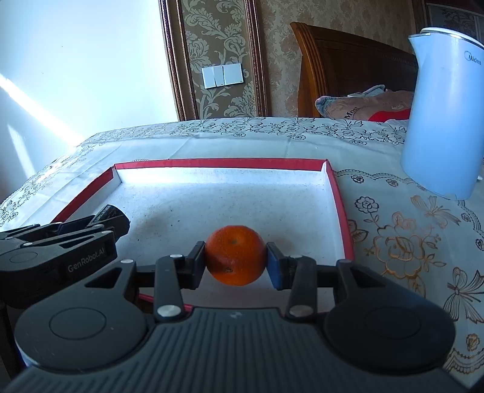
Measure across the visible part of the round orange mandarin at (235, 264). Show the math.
Real size ≈ 3.7 cm
Edges: (235, 225), (235, 286)
Size in the image = 286 - 225 = 61 px
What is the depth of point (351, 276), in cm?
7.1
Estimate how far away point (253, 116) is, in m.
1.004
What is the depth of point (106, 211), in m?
0.191
